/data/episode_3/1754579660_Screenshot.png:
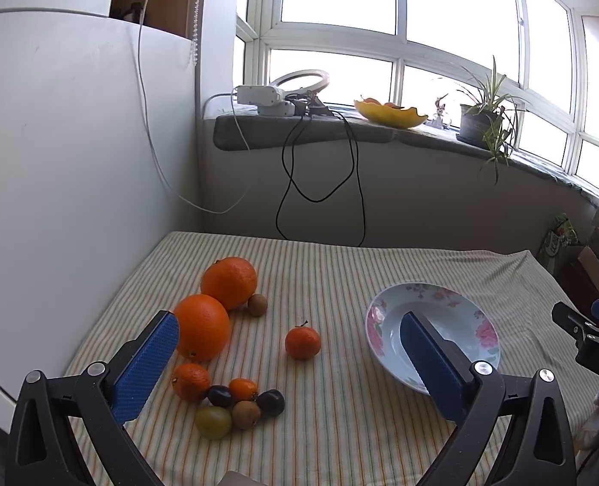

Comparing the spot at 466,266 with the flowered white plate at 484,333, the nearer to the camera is the flowered white plate at 484,333.
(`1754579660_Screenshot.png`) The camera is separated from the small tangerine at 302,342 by two hundred forty-eight millimetres.
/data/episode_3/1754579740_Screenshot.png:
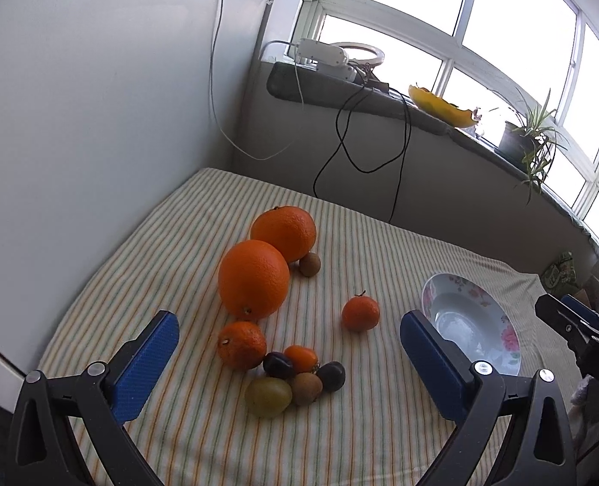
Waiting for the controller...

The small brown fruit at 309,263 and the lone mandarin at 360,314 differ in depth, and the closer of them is the lone mandarin.
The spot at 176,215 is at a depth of two hundred ninety-six millimetres.
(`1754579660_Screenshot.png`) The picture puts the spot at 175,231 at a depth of four hundred fifty-three millimetres.
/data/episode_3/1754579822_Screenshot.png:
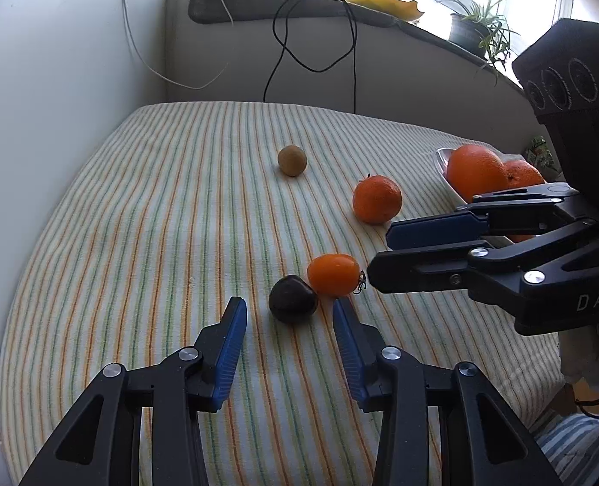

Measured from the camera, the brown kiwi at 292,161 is two hundred eight millimetres away.
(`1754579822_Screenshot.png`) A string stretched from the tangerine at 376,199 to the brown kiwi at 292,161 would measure seventy-eight millimetres.
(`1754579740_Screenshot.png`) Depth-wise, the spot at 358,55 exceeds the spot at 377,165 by two hundred twenty-three millimetres.
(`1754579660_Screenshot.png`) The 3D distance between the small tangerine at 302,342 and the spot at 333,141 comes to four hundred forty-two millimetres.
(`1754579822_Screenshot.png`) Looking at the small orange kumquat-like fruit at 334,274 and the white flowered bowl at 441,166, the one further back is the white flowered bowl.
